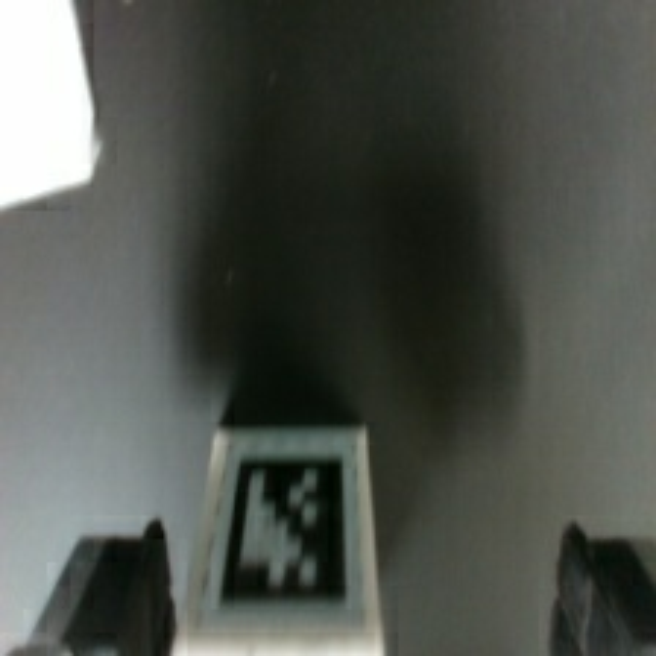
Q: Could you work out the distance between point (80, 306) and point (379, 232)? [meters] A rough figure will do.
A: 0.06 metres
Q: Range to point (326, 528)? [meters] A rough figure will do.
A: 0.08 metres
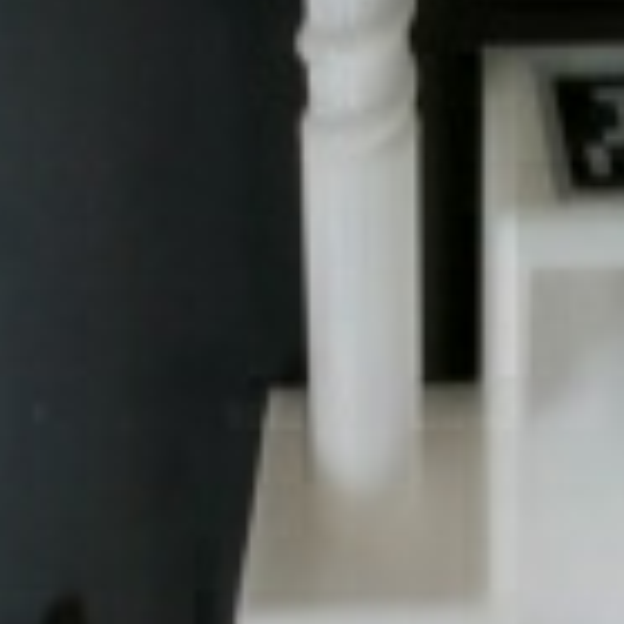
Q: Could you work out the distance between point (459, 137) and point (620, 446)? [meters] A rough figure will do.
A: 0.04 metres
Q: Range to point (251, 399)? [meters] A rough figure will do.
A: 0.16 metres
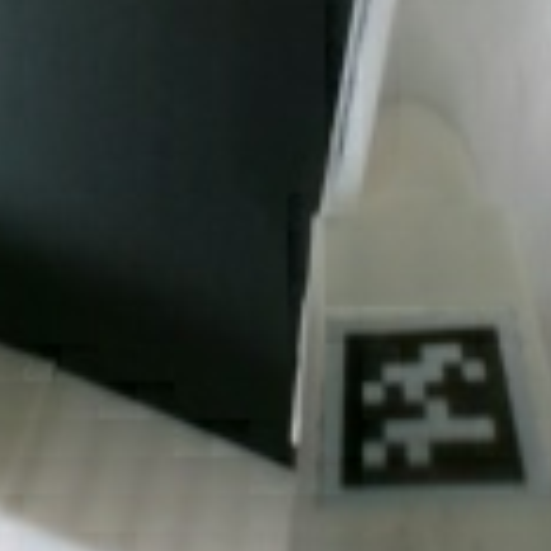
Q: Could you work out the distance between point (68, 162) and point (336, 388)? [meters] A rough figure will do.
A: 0.08 metres
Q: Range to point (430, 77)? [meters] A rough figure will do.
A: 0.14 metres
